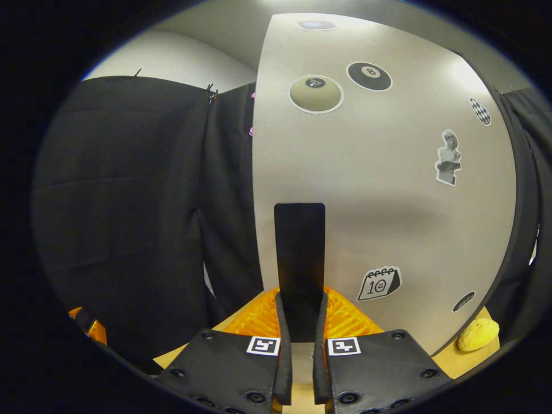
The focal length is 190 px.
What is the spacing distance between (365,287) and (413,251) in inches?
2.34

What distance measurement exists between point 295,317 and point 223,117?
1.805 feet

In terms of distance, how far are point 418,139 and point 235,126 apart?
468mm

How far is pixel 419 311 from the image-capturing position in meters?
0.13

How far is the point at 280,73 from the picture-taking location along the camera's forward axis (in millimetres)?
138

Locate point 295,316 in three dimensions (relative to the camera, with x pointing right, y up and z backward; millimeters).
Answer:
(12, -93, -115)

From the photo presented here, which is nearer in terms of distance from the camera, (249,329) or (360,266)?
(249,329)

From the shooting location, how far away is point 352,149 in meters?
0.13

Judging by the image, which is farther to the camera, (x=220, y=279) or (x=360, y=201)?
(x=220, y=279)

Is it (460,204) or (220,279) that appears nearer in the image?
(460,204)

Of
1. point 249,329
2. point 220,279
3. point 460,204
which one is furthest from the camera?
point 220,279

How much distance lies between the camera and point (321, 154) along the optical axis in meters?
0.14

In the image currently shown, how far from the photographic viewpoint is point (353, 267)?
139 millimetres

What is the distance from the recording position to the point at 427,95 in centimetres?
10.9

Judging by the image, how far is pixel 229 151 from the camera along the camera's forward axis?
0.49 meters

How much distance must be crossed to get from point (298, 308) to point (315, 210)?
0.08 meters

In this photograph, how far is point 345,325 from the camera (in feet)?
0.27

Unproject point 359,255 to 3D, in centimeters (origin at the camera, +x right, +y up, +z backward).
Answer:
(6.9, -4.6, -13.8)

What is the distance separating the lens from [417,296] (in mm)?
132

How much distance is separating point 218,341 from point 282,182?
0.13 m

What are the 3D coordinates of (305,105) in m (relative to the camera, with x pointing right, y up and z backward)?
(0.022, 0.101, -0.137)

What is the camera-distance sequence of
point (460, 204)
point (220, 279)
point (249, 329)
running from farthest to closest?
point (220, 279) → point (460, 204) → point (249, 329)

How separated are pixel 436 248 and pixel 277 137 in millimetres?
192
